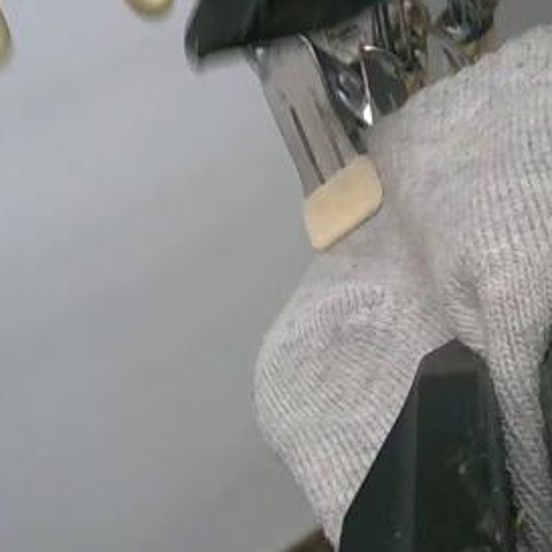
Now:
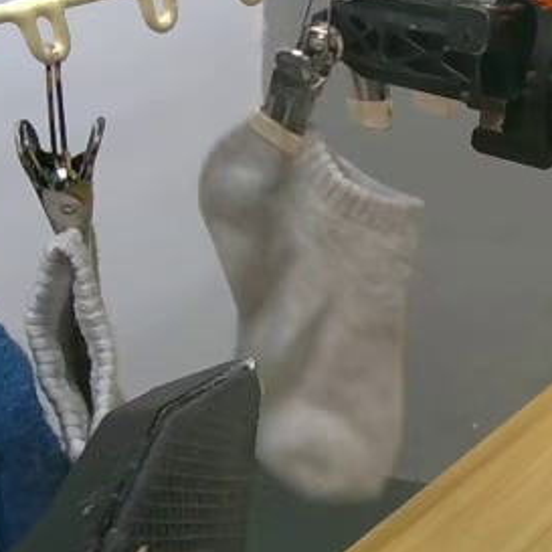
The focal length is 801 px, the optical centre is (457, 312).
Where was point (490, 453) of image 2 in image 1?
out of view
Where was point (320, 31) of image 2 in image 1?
moved
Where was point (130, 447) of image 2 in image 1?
on the gripper
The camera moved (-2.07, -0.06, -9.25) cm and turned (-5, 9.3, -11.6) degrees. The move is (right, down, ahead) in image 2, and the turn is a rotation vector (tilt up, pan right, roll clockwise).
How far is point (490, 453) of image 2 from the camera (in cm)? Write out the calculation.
Same point in image 1: out of view, so can't triangulate
Depth: about 47.9 cm
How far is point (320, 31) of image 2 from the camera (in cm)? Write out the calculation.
Same point in image 1: it moved, so can't triangulate
Depth: about 24.1 cm
